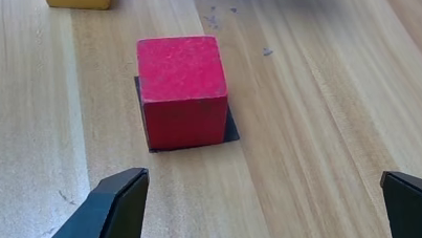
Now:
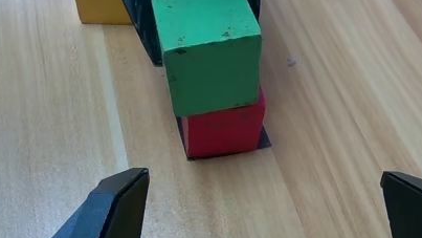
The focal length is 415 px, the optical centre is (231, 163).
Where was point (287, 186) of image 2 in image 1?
[253, 181]
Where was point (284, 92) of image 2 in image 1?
[257, 83]
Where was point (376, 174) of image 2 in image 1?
[350, 171]
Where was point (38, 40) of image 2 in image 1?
[1, 23]
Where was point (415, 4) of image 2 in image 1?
out of view
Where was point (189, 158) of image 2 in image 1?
[150, 150]
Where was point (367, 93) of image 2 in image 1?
[346, 85]
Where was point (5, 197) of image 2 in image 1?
out of view
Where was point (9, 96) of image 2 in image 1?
out of view
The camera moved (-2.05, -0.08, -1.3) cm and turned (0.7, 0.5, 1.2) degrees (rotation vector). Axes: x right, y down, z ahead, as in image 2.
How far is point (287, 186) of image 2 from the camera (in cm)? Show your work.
Match in image 1: (253, 181)
Lens distortion: small
Without the rotation = (253, 181) rotated by (-0.7, -0.5, -1.2) degrees = (250, 186)
Parallax in x = 250 − 287 = -37 px
Pixels from centre = 250 − 231 = 19 px
Depth = (focal length × move right − pixels from centre × move ahead) / parallax = (415 × (-2.05) − 19 × (-1.3)) / (-37) = (-850.75 − (-24.7)) / (-37) = -826.05 / (-37) = 22.3 cm
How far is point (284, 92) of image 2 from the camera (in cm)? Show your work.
Match in image 1: (257, 83)
Lens distortion: small
Without the rotation = (257, 83) rotated by (-0.7, -0.5, -1.2) degrees = (252, 88)
Parallax in x = 252 − 284 = -32 px
Pixels from centre = 252 − 231 = 21 px
Depth = (focal length × move right − pixels from centre × move ahead) / parallax = (415 × (-2.05) − 21 × (-1.3)) / (-32) = (-850.75 − (-27.3)) / (-32) = -823.45 / (-32) = 25.7 cm
